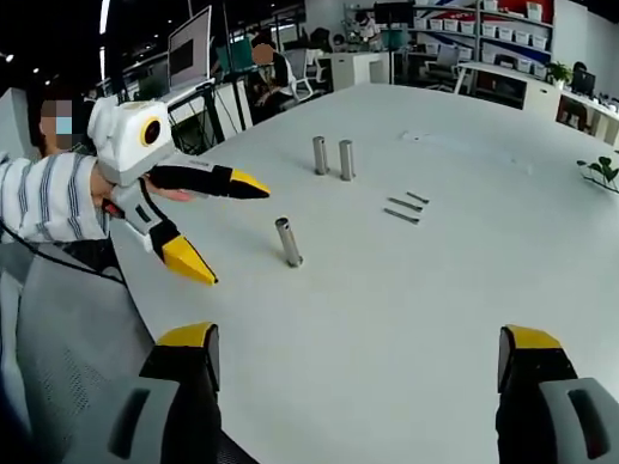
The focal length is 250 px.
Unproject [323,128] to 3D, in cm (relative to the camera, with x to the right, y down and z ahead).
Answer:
(3.2, -26.7, 61.8)

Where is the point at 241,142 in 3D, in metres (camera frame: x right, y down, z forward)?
(-0.189, -0.234, 0.636)

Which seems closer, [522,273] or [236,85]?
[522,273]

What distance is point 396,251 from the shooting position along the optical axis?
0.281 m

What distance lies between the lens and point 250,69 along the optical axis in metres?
1.603

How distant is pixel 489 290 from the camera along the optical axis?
0.214 metres

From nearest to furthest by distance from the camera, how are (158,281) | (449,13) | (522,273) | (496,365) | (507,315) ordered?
(496,365)
(507,315)
(522,273)
(158,281)
(449,13)

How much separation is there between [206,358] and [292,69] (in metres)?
2.863

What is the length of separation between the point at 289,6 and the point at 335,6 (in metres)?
1.177

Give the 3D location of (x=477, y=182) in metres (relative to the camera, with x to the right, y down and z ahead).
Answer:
(0.278, -0.082, 0.352)

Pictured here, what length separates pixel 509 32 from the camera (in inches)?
92.11

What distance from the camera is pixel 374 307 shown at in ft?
0.772

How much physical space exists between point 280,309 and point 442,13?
18.988 ft

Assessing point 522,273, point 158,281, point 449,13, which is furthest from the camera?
point 449,13

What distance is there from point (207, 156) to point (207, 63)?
0.283m

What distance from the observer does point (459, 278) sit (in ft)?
0.772

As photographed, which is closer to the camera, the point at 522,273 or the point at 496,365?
the point at 496,365

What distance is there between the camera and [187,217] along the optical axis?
1.364 feet

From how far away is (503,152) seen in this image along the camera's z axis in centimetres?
41.4

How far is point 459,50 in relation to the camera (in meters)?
3.351

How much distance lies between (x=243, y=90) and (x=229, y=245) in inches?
81.13

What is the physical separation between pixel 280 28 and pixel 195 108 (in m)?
4.754
